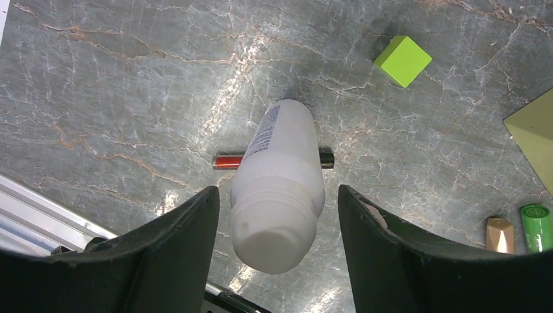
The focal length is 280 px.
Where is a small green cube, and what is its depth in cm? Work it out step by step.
Position in the image: (402, 61)
Edges: (387, 47), (419, 73)
Apparent span = √((419 - 387)² + (73 - 47)²) = 41 px
Real span ≈ 2.9 cm
Depth = focal length · real span / apparent span = 280 · 2.9 / 41 = 19.8 cm
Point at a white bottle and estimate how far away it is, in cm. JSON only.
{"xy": [277, 189], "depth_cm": 11.0}
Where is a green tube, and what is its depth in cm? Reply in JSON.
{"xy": [535, 212], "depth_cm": 24.3}
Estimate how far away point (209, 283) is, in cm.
31.2
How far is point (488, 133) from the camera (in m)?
0.228
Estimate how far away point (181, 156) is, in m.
0.254
